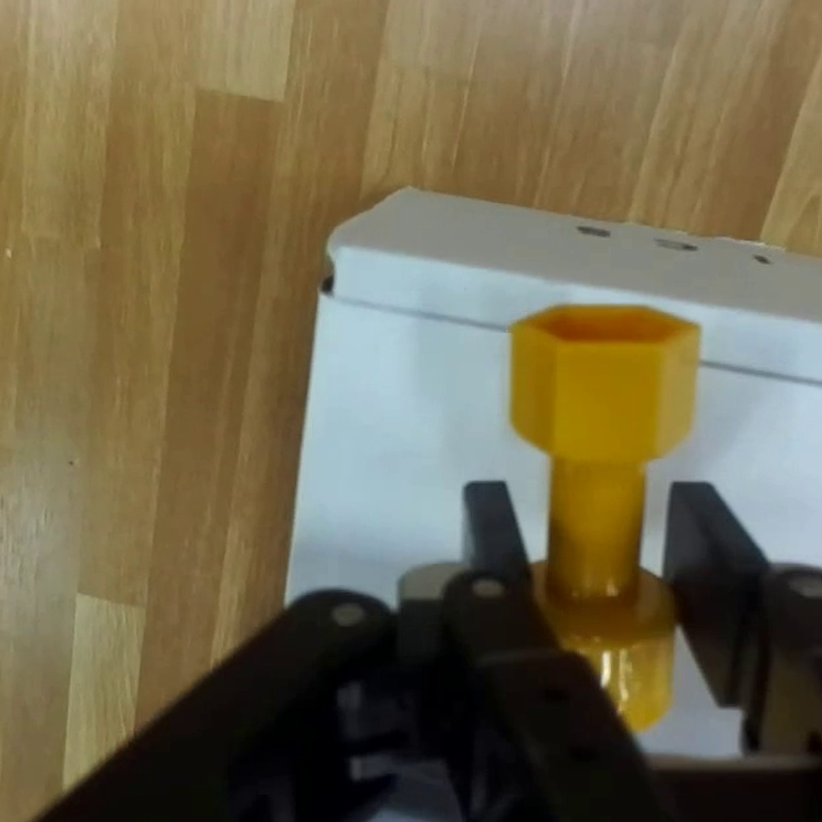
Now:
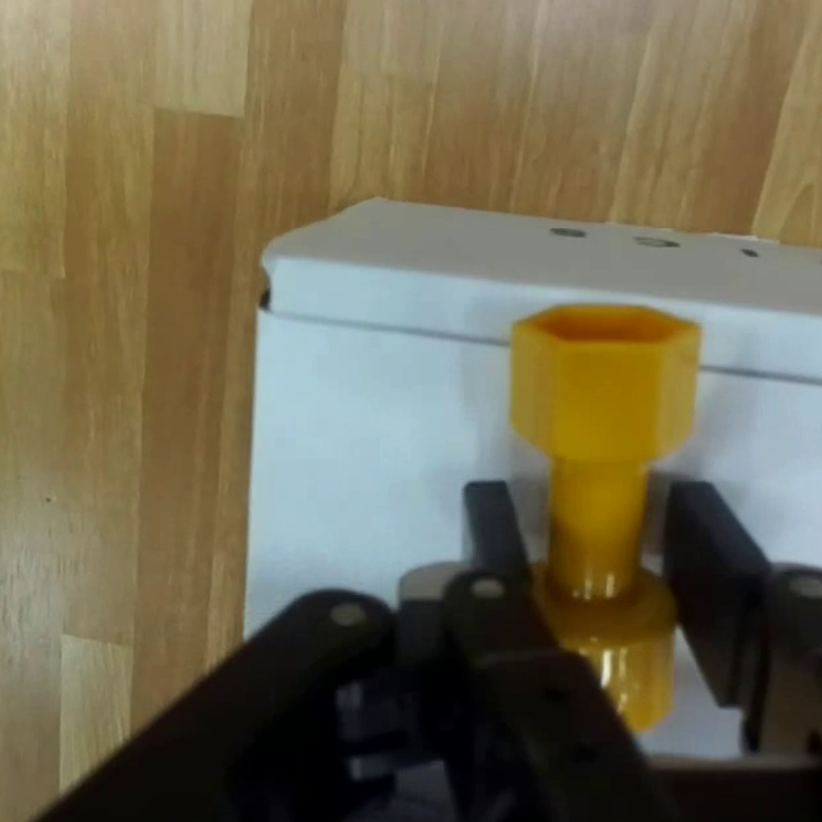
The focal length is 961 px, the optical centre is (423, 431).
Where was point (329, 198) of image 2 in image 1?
[361, 184]
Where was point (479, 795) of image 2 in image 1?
on the gripper
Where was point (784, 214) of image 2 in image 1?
[791, 223]
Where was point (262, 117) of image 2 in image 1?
[301, 102]
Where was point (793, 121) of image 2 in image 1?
[806, 135]
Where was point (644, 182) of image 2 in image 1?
[662, 186]
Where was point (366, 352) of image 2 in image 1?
[420, 337]
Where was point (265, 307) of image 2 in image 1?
[327, 291]
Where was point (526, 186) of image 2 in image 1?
[550, 184]
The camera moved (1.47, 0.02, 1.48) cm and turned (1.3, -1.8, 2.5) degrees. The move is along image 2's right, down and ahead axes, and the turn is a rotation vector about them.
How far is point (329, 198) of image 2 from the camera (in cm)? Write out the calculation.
Match in image 1: (361, 184)
Lens distortion: small
With the camera's turn undone = (361, 184) rotated by (-1.3, 1.8, -2.5) degrees = (381, 210)
Shift in x = 381 - 329 = 52 px
Pixels from centre = 381 - 423 = -42 px
Depth = (focal length × move right - pixels from centre × move ahead) / shift = (961 × 1.47 - (-42) × 1.48) / 52 = (1412.67 - (-62.16)) / 52 = 1474.83 / 52 = 28.4 cm
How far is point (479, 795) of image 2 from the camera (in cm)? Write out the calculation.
Match in image 1: it moves with the camera, so can't triangulate
Estimated depth ≈ 10.6 cm
